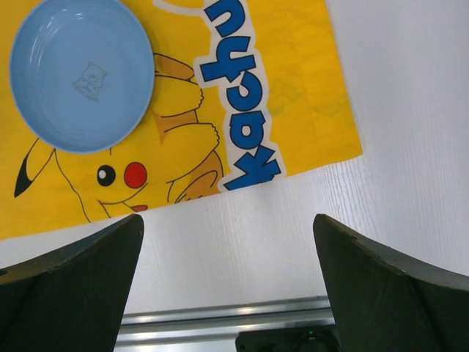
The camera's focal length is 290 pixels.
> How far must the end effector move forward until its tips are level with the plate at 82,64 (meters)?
0.277 meters
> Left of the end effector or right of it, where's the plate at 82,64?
left
